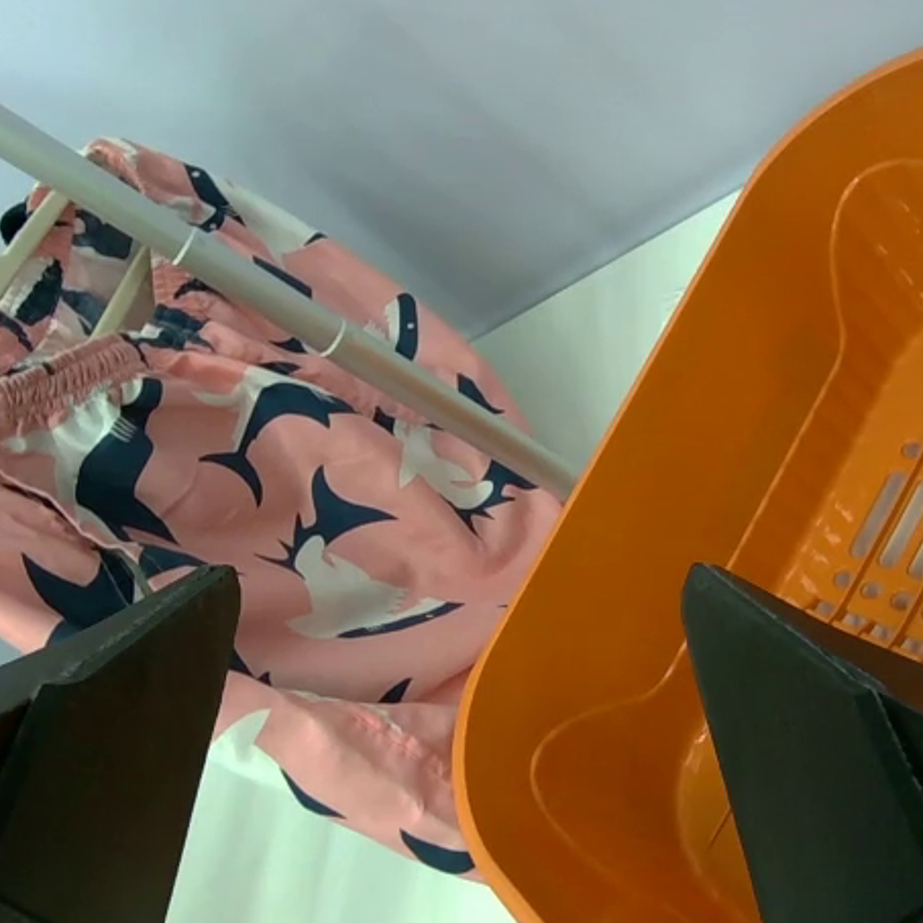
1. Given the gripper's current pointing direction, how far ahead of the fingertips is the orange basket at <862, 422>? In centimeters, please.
21.9
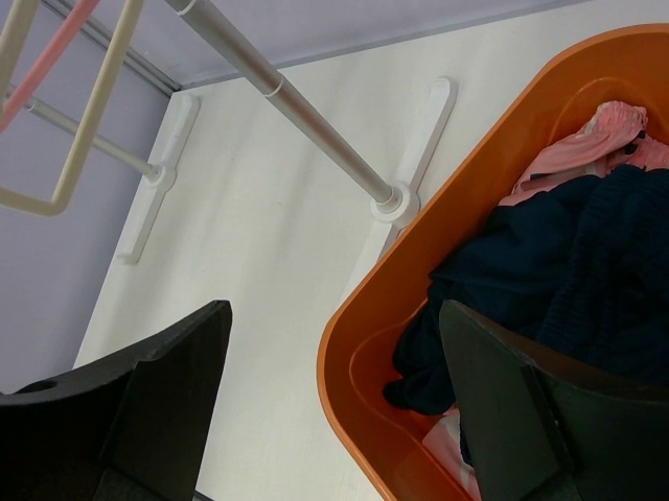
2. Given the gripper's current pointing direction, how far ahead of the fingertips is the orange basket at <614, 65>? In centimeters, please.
23.8
